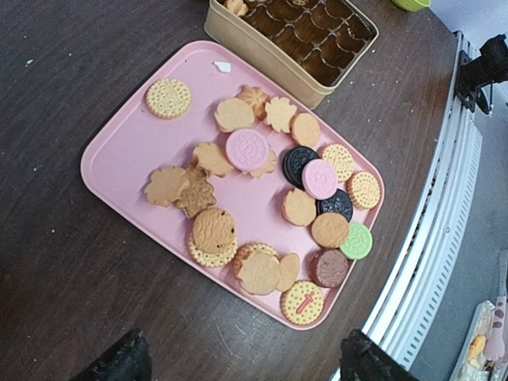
Q1. Sweeping upward from the bottom border of the picture, would the dark red round cookie at 329,267 be reached after the small tan cookie at 298,204?
A1. no

Q2. Splitting the image down the middle, would the left piece hold less or more of the pink tray at 137,143 than the right piece?
A2. more

Q3. Swinging the camera to the left, is the pink tray at 137,143 lost from view earlier or later than the middle of the current shot?
A3. later

